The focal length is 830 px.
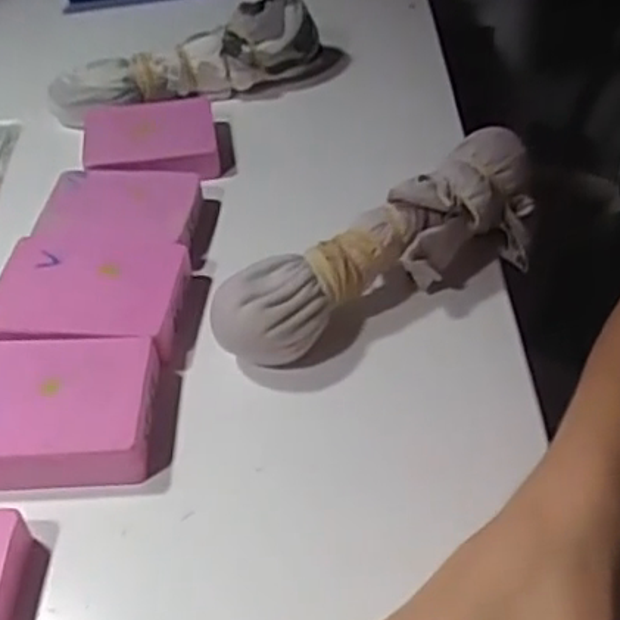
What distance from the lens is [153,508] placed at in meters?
0.307

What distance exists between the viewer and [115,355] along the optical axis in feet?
1.111

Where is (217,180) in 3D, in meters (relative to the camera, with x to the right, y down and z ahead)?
(-0.048, -0.067, 0.447)

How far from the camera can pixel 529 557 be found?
205 mm

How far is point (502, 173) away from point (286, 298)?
0.118 meters

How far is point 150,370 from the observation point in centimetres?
33.6

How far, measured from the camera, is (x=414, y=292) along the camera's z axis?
37.8 centimetres

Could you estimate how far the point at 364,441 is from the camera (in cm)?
33.1

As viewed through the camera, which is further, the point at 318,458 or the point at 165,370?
the point at 165,370

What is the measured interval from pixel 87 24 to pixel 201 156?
0.219 meters

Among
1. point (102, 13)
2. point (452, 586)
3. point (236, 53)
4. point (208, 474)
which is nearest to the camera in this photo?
point (452, 586)

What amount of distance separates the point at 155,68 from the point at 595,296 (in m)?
0.686

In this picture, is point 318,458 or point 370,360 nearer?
point 318,458

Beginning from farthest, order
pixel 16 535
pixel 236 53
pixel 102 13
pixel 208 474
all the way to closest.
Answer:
pixel 102 13 > pixel 236 53 > pixel 208 474 > pixel 16 535

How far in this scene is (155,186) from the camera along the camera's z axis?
16.55 inches

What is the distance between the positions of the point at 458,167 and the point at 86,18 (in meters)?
0.335

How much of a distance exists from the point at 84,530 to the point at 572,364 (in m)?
0.876

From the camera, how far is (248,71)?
19.06 inches

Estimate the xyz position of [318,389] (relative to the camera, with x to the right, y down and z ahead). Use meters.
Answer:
(0.004, 0.033, 0.347)

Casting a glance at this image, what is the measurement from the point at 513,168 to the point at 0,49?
401mm

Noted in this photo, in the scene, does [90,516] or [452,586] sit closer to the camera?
[452,586]

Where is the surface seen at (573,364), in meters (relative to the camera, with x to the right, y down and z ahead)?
(0.348, 0.072, 1.079)

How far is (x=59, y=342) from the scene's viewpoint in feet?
1.125
